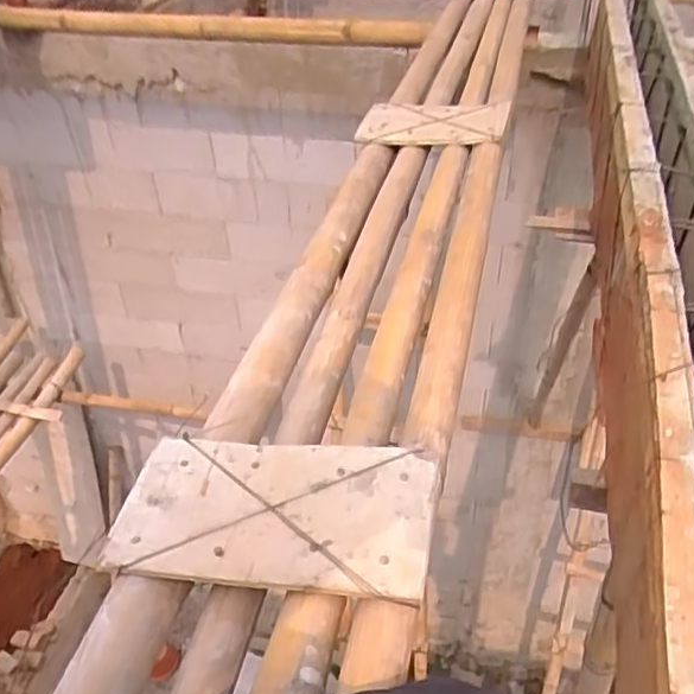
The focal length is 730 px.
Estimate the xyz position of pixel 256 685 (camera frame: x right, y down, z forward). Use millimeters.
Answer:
(-73, 273, 581)

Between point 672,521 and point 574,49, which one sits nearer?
point 672,521

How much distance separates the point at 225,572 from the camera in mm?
657

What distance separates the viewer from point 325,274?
105.9cm

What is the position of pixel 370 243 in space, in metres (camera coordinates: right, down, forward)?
(0.038, -0.163, 1.153)

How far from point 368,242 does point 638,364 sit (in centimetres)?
48.4

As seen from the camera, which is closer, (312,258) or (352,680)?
(352,680)

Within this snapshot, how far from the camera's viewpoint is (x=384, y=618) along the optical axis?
2.009ft

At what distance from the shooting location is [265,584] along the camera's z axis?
0.65m

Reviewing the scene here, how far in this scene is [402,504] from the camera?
696 millimetres

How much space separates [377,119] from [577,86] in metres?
0.98

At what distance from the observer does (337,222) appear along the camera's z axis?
3.804 ft

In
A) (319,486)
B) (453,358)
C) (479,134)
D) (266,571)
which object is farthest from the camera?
(479,134)

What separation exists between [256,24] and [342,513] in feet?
5.72

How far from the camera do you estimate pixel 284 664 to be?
1.956 feet

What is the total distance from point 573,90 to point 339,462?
1841 millimetres

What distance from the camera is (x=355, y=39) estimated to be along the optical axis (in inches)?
84.87

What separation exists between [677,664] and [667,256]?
569 mm

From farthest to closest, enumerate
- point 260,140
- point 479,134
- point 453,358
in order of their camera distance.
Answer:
point 260,140, point 479,134, point 453,358

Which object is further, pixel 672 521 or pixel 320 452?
pixel 320 452

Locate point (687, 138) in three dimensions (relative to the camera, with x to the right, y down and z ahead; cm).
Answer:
(62.7, -38.4, 134.2)

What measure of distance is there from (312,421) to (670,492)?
0.42m

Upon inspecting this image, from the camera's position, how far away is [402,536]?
2.182 ft
